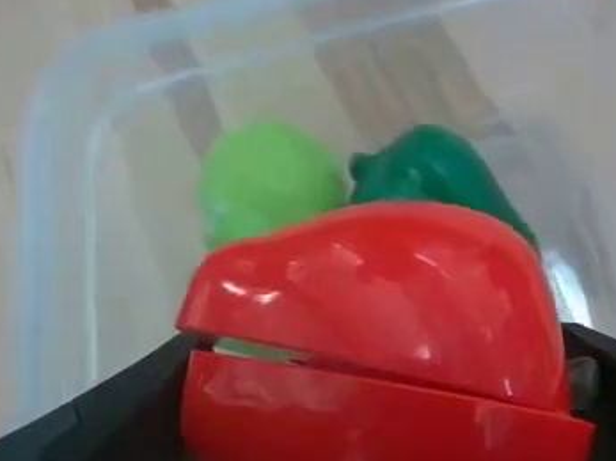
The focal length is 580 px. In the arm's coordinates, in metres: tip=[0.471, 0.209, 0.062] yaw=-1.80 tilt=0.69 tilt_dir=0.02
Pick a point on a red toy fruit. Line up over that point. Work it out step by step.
Red toy fruit: at (380, 376)
Where the gripper would land: (386, 347)
Error right in the image ≈ 0.003 m
Error up in the image ≈ -0.009 m
Image right, in the arm's axes = (cos(yaw), sin(yaw)) = (cos(-1.80), sin(-1.80)) = (-0.227, -0.974)
Image up, in the arm's axes = (-sin(yaw), cos(yaw)) = (0.974, -0.227)
Move = error right · image right + error up · image up = 0.003 · (-0.227, -0.974) + (-0.009) · (0.974, -0.227) = (-0.009, -0.001) m
Goal = tip + move = (0.471, 0.209) + (-0.009, -0.001) = (0.462, 0.208) m
Length of the move = √((-0.009)² + (-0.001)²) = 0.009 m
Lined up already (within 0.02 m)? 0.009 < 0.02, so yes
